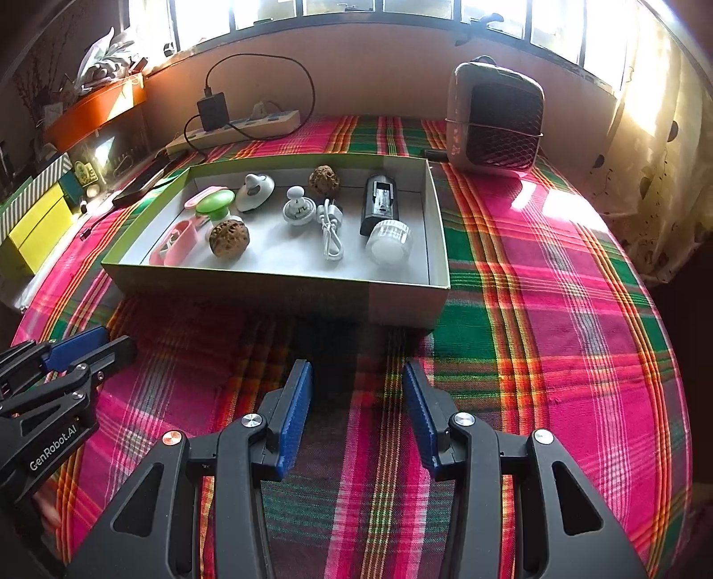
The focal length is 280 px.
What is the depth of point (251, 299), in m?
0.143
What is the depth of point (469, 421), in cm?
7.5
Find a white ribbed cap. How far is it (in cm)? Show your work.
Position in the image: (388, 242)
Opposite edges: (385, 265), (390, 219)
Span in pixels = √((390 - 385)² + (265 - 219)²) = 46 px
True span ≈ 2.8 cm
Distance from the camera = focal length · true span / span in pixels = 280 · 2.8 / 46 = 17.0 cm
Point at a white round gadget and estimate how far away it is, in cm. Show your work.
Position in the image: (297, 208)
Opposite edges: (285, 203), (316, 210)
Span in pixels = √((316 - 285)² + (210 - 203)²) = 32 px
True span ≈ 2.4 cm
Distance from the camera = focal length · true span / span in pixels = 280 · 2.4 / 32 = 21.0 cm
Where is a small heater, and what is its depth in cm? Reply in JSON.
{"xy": [497, 118], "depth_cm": 20.6}
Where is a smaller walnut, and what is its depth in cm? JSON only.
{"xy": [324, 177], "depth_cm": 20.1}
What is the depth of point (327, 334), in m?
0.145
